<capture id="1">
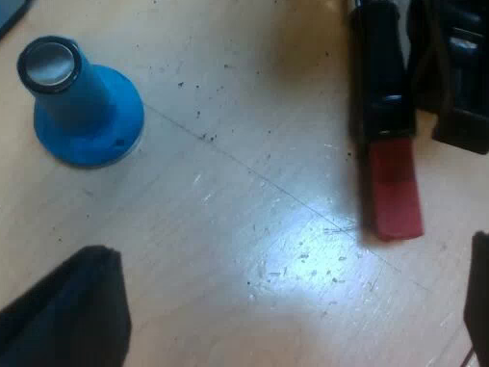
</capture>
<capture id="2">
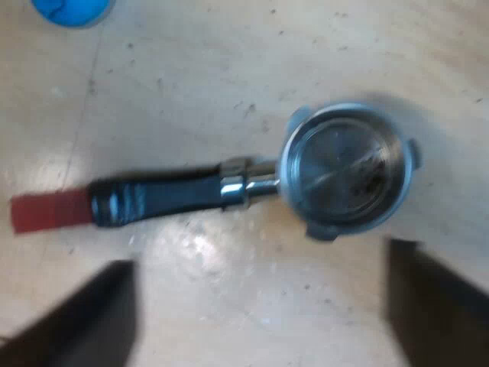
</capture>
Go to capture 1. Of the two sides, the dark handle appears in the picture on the right.
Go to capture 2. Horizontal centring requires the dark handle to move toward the right.
